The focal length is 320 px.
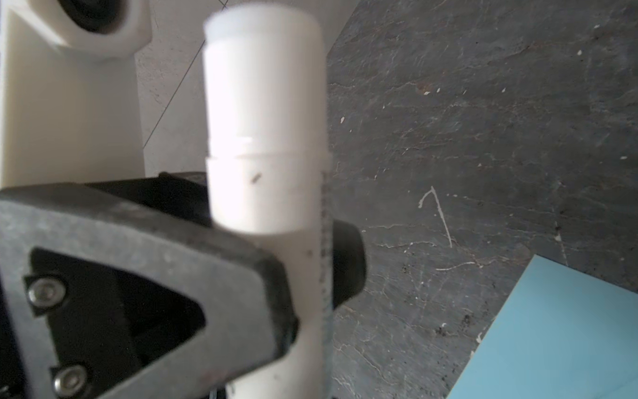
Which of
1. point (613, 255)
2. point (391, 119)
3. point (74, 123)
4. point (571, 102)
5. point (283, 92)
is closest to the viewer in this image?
point (283, 92)

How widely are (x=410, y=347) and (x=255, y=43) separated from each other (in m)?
0.296

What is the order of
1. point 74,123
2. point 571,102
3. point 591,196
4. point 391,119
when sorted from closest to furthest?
point 74,123 → point 591,196 → point 571,102 → point 391,119

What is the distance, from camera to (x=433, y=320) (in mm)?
290

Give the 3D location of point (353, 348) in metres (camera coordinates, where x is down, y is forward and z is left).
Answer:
(0.146, 0.322, -0.035)

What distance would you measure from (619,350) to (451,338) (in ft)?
0.326

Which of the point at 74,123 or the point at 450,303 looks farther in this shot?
the point at 450,303

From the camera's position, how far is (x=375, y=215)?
384mm

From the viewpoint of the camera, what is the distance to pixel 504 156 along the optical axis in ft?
1.052

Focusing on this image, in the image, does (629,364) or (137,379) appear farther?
(629,364)

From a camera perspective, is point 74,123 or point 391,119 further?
point 391,119

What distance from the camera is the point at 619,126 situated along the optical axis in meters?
0.276

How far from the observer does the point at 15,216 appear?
6.3 cm

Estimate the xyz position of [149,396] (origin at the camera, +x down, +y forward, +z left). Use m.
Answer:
(0.039, 0.059, 0.035)

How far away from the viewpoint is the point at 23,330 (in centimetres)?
6.7

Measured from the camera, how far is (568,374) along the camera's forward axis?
22.1 cm

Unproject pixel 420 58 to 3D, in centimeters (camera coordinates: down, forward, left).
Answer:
(-17.1, 45.4, -12.9)

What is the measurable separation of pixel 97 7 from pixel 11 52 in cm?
2.7

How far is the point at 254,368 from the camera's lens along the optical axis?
0.049m

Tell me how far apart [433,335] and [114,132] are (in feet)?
0.923

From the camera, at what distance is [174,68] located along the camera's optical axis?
562 millimetres

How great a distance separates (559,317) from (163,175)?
0.898 feet

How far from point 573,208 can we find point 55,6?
328 mm
